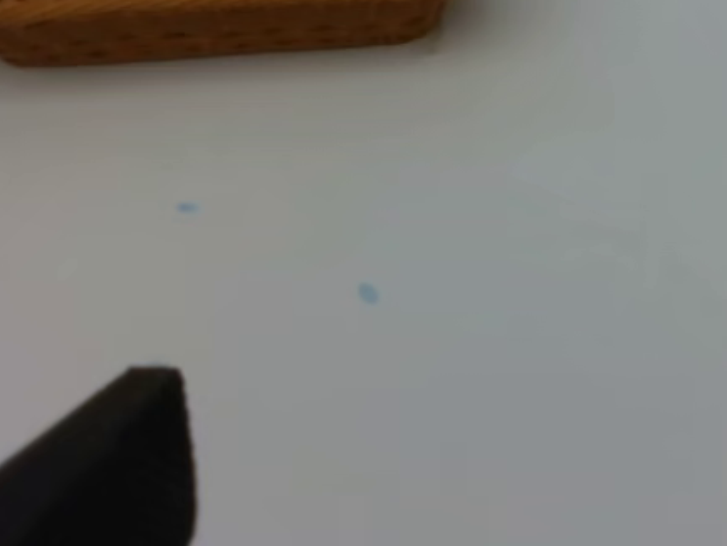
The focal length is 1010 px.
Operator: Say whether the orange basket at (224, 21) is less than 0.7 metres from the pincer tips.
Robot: yes
